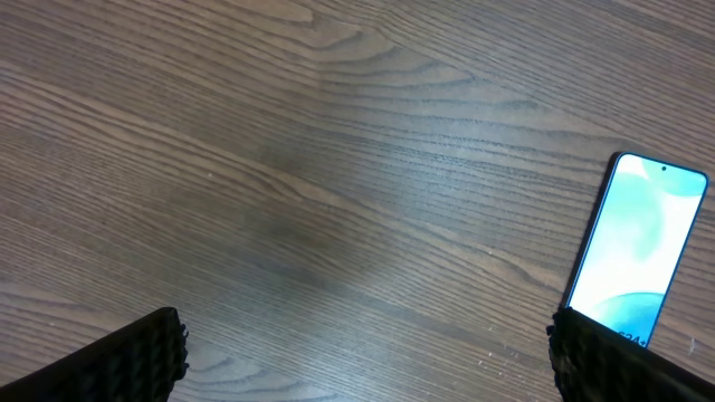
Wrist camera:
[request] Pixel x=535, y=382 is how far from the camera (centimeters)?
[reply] 31 centimetres.
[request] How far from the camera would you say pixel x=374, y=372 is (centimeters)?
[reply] 31 centimetres.
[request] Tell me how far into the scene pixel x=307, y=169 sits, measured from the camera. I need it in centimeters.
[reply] 29 centimetres.
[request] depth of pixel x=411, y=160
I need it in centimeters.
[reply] 29 centimetres.
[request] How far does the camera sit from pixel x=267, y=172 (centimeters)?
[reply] 29 centimetres.
